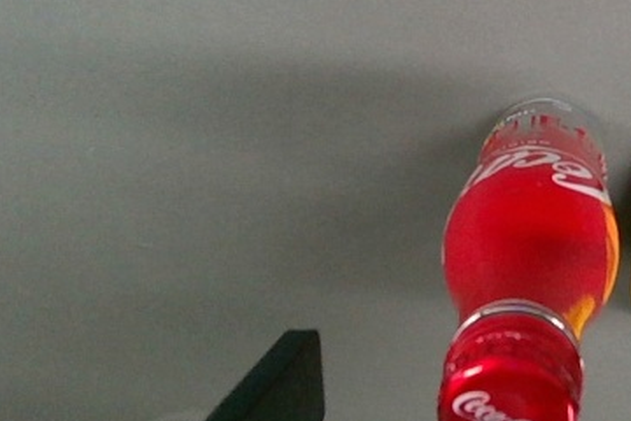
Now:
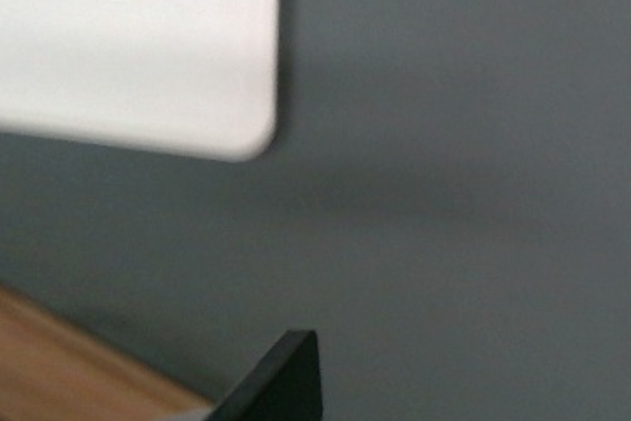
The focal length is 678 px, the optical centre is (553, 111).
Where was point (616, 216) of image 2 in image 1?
[306, 323]
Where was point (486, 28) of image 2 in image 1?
[74, 4]
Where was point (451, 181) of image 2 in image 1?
[35, 253]
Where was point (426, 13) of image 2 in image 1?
out of view
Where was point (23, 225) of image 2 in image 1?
out of view
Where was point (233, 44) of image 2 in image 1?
out of view
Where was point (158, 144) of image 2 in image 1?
out of view
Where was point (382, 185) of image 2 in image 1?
out of view
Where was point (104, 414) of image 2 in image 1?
out of view
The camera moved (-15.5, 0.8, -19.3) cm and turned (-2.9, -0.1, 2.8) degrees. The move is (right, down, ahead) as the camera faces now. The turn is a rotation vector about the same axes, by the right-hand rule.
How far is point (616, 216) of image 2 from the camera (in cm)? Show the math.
Same point in image 1: (306, 323)
Lens distortion: small
With the camera's turn undone = (306, 323) rotated by (2.9, 0.1, -2.8) degrees = (321, 297)
Shift in x = 321 − 616 = -295 px
Pixels from centre = 321 − 553 = -232 px
Depth = (focal length × move right − pixels from centre × move ahead) / shift = (678 × (-15.5) − (-232) × (-19.3)) / (-295) = (-10509 − 4477.6) / (-295) = -14986.6 / (-295) = 50.8 cm
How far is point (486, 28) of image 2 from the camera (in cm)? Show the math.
Same point in image 1: (74, 4)
Lens distortion: too large to triangulate
Depth ≈ 47.0 cm
